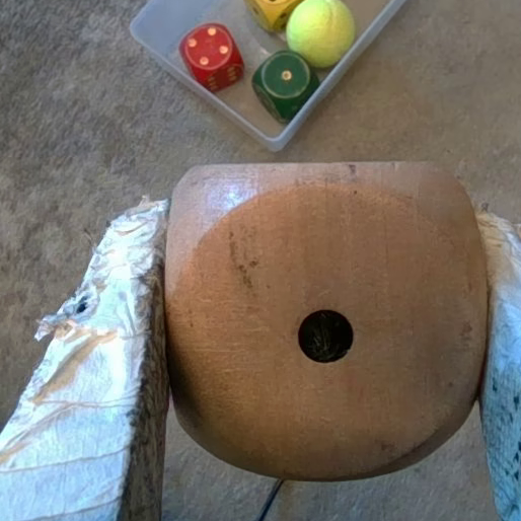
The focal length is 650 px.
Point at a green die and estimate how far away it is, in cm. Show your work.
Location: (284, 81)
Opposite edges: (263, 105), (306, 62)
Apparent span = sqrt((306 - 263)^2 + (105 - 62)^2) = 61 px
Physical span ≈ 5.6 cm
Depth = focal length * physical span / apparent span = 650 * 5.6 / 61 = 59.7 cm
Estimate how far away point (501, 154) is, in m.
0.630
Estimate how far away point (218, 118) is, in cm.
64.8
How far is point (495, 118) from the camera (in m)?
0.635
